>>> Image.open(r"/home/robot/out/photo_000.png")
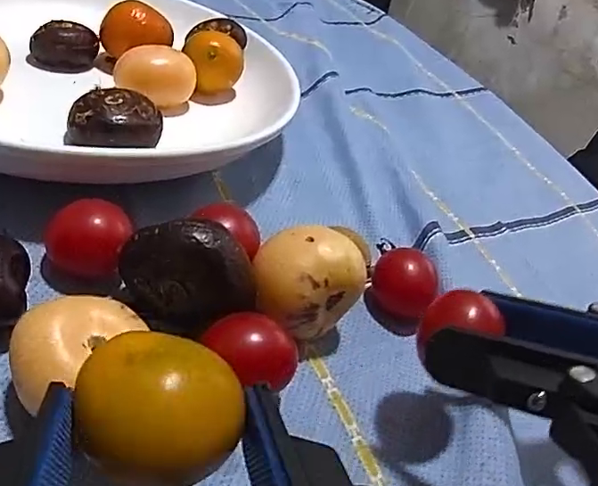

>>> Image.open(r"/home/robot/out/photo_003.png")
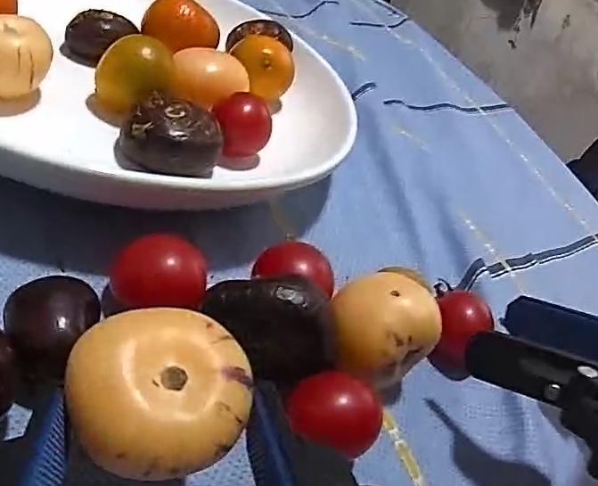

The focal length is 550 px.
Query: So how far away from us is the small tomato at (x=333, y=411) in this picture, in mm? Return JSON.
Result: {"result_mm": 152}
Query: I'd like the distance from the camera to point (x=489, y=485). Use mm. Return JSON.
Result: {"result_mm": 187}
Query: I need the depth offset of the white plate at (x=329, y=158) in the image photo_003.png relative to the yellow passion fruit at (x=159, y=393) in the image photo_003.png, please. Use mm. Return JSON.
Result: {"result_mm": 131}
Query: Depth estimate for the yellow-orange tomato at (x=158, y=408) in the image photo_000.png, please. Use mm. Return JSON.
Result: {"result_mm": 101}
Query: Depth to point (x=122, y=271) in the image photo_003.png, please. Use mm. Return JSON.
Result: {"result_mm": 164}
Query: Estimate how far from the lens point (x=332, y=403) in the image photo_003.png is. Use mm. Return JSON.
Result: {"result_mm": 153}
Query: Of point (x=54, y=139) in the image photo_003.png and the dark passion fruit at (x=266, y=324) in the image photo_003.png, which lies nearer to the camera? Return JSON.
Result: {"result": "dark passion fruit at (x=266, y=324) in the image photo_003.png"}
